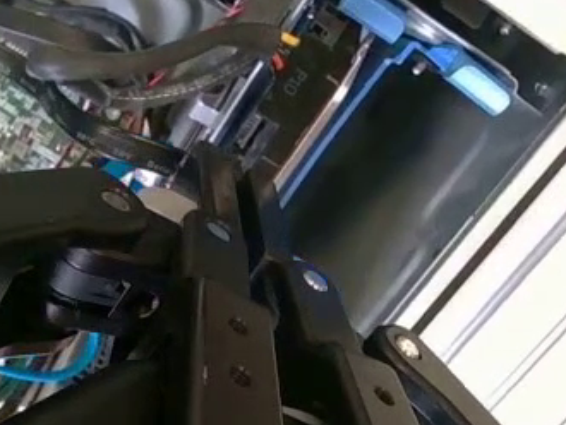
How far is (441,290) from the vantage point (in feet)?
0.609

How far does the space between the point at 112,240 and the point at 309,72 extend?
93mm

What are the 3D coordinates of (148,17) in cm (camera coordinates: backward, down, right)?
(-31.1, -9.0, -6.3)

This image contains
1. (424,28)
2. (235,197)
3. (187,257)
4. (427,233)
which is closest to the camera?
(187,257)

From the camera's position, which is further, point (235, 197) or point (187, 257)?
point (235, 197)

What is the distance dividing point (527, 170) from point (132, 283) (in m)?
0.110

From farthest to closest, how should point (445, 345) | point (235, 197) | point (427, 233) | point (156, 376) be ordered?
point (445, 345)
point (427, 233)
point (235, 197)
point (156, 376)

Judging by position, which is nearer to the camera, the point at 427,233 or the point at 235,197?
the point at 235,197

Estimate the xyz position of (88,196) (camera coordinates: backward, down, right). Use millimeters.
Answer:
(-108, -3, -32)

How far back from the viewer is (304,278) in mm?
127

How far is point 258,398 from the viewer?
0.082 m

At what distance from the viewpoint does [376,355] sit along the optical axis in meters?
0.118

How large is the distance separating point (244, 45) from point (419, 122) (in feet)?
0.370

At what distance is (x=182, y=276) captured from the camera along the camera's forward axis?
10.4cm

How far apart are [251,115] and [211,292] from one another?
95mm

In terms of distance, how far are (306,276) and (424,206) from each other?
0.330 feet

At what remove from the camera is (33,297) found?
0.337 feet

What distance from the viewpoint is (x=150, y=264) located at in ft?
0.357

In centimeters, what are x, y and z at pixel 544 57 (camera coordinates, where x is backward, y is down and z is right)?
(-17.4, -3.8, 6.3)

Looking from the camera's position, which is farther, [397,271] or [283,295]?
[397,271]

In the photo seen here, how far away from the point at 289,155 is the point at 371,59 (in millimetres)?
51

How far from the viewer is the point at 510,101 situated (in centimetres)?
17.6

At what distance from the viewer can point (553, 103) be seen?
18.0cm
